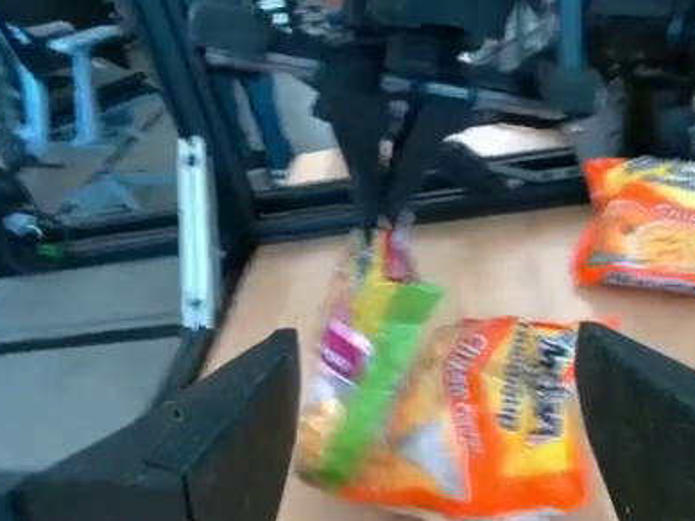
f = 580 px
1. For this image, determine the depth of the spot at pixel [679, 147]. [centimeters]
43 centimeters
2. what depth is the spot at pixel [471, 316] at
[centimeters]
39 centimeters
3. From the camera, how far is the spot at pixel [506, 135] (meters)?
0.60 meters
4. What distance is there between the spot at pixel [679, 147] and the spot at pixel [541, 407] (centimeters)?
29 centimeters
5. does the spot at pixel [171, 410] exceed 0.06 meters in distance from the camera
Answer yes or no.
Yes
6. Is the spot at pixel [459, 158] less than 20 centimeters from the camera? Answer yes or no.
No
